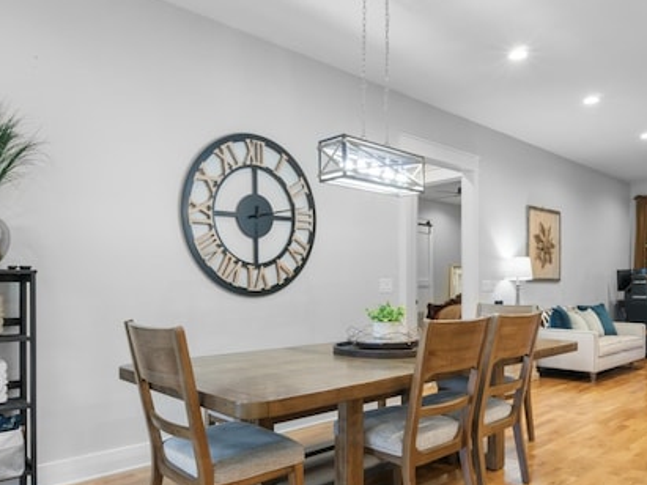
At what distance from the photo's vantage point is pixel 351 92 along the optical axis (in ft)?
14.2

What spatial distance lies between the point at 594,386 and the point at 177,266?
4.13 metres

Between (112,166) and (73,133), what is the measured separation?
9.5 inches

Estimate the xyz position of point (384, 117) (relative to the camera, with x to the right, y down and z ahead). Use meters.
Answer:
(0.52, -1.02, 4.53)

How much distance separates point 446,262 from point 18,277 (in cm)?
751

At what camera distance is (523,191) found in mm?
6165

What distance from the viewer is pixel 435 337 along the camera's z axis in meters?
2.00

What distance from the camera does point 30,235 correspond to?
2848 mm

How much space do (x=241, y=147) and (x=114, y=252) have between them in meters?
1.05

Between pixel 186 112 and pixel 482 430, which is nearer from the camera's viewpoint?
pixel 482 430

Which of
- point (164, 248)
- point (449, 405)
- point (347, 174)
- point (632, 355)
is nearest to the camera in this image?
point (449, 405)

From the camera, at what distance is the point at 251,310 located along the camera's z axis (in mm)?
3618

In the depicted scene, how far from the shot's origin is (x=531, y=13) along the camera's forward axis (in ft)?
10.9

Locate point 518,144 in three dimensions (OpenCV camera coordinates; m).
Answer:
(2.23, -1.12, 6.12)

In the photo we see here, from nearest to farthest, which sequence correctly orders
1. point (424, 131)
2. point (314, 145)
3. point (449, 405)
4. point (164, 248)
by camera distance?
point (449, 405) → point (164, 248) → point (314, 145) → point (424, 131)

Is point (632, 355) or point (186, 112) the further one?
point (632, 355)

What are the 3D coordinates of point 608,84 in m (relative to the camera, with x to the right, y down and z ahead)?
(2.34, -1.30, 4.37)

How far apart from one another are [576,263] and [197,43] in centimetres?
568

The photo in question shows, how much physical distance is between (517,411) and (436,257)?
261 inches

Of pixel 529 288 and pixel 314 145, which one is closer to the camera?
pixel 314 145

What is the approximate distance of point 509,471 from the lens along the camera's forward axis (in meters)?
2.81

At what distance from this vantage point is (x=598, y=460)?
292 centimetres

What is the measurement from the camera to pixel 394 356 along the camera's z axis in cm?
251
